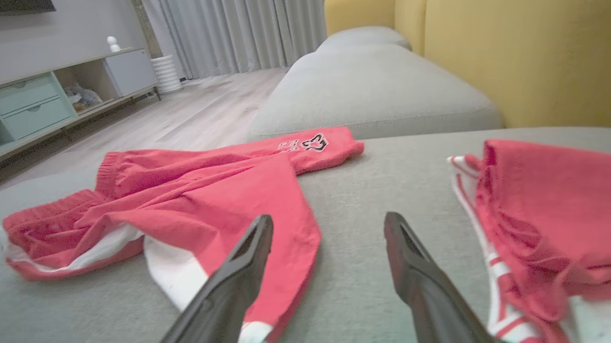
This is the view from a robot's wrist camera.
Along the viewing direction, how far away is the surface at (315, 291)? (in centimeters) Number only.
16.8
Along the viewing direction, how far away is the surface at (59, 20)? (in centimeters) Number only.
231.5
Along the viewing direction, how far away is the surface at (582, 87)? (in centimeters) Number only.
41.6
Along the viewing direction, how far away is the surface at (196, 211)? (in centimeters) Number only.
23.2
